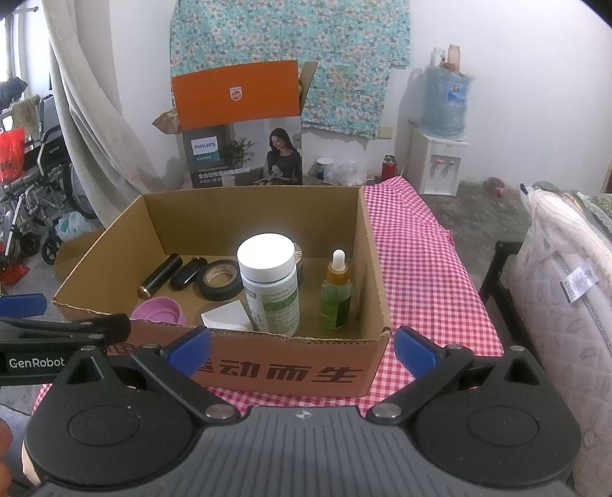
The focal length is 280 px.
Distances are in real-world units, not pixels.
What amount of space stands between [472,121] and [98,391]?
188.7cm

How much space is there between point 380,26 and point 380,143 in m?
0.700

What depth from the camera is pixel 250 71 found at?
0.752m

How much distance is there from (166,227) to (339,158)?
1.394m

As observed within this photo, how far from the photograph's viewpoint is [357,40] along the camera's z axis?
114.6 centimetres

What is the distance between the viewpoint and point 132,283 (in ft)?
1.063

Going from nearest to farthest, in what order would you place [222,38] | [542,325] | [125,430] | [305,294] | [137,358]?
[125,430], [137,358], [305,294], [542,325], [222,38]

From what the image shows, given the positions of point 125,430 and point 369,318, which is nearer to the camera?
point 125,430

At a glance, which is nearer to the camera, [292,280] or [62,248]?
[292,280]

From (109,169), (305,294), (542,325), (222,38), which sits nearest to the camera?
(305,294)

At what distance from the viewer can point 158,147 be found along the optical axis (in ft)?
4.109

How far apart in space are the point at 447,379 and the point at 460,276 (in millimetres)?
324

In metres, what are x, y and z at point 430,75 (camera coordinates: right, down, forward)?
(0.648, -0.950, 1.127)

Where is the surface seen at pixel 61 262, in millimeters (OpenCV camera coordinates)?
(-1150, 9, 988)

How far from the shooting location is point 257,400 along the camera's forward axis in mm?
235

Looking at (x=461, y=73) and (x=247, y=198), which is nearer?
(x=247, y=198)

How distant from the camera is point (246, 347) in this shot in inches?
7.16

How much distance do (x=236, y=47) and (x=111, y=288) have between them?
58.01 inches

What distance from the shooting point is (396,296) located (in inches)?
13.14

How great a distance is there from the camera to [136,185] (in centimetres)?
105.8

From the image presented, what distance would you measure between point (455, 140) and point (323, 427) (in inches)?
62.96

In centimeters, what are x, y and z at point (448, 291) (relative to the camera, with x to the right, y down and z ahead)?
(18.2, 3.9, 32.7)

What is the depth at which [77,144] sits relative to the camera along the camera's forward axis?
0.871 m
